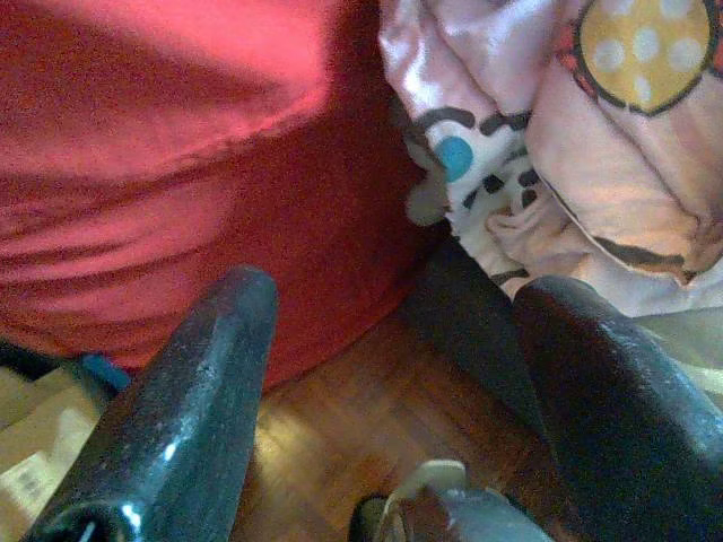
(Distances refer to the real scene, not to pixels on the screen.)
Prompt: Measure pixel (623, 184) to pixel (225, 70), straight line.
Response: 19.9 cm

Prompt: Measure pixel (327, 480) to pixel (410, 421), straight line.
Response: 13.3 cm

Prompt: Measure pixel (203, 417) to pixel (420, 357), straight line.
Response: 60.1 cm

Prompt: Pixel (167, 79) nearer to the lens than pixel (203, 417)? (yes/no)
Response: no

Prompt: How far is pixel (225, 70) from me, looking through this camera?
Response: 19.0 cm

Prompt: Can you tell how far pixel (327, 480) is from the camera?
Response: 58.3 cm

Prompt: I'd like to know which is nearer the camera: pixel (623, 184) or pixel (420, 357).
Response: pixel (623, 184)

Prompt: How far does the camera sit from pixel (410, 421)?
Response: 61.4 cm

